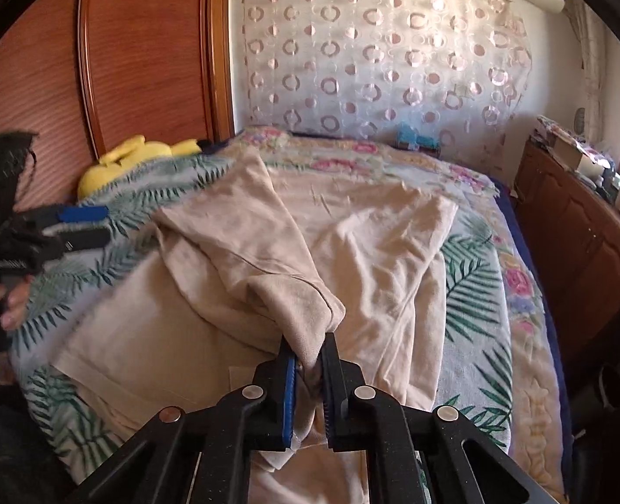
camera depth of the shirt located at column 352, row 245 ... 0.22 m
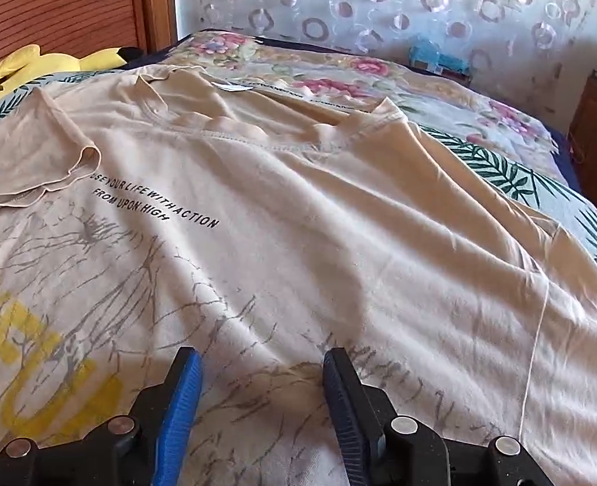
camera depth of point column 362, row 468 ... 0.07 m
